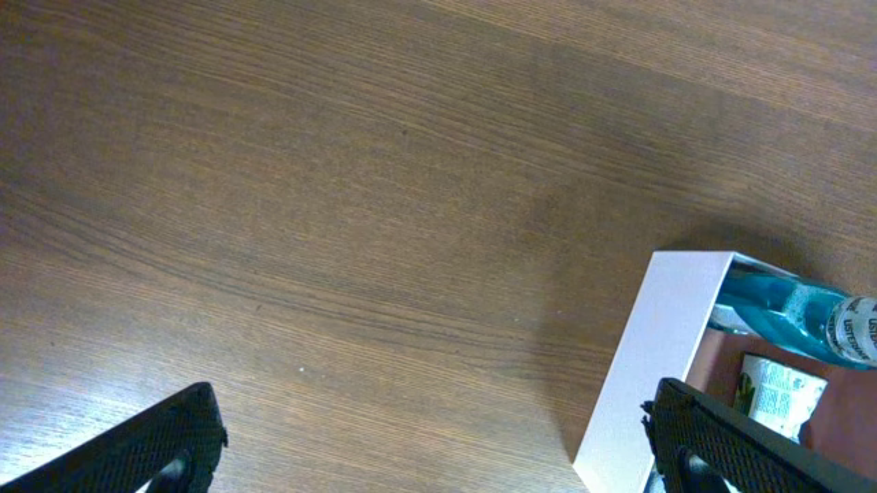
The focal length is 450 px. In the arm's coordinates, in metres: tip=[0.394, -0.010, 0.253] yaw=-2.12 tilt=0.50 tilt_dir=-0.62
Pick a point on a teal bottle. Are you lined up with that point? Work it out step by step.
Teal bottle: at (817, 321)
Going straight down, the gripper lands at: (424, 303)
Offset right in the image ≈ 0.198 m
Offset up in the image ≈ 0.004 m
Image right, in the arm's axes = (cos(yaw), sin(yaw)) = (cos(-2.12), sin(-2.12)) = (-0.522, -0.853)
Image up, in the arm's axes = (-sin(yaw), cos(yaw)) = (0.853, -0.522)
Move = offset right * image right + offset up * image up = 0.198 * (-0.522, -0.853) + 0.004 * (0.853, -0.522) = (-0.100, -0.171) m
Target = tip + move = (0.394, -0.010) + (-0.100, -0.171) = (0.294, -0.181) m
Length of the move = sqrt((-0.100)^2 + (-0.171)^2) = 0.198 m
Lined up (within 0.02 m)? 0.198 >= 0.02, so no
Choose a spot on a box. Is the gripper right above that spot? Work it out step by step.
Box: at (662, 337)
Going straight down, the gripper lands at: (424, 303)
Offset right in the image ≈ 0.166 m
Offset up in the image ≈ -0.018 m
Image right, in the arm's axes = (cos(yaw), sin(yaw)) = (cos(-2.12), sin(-2.12)) = (-0.522, -0.853)
Image up, in the arm's axes = (-sin(yaw), cos(yaw)) = (0.853, -0.522)
Move = offset right * image right + offset up * image up = 0.166 * (-0.522, -0.853) + (-0.018) * (0.853, -0.522) = (-0.102, -0.132) m
Target = tip + move = (0.394, -0.010) + (-0.102, -0.132) = (0.292, -0.142) m
Length of the move = sqrt((-0.102)^2 + (-0.132)^2) = 0.167 m
Lined up (within 0.02 m)? 0.167 >= 0.02, so no
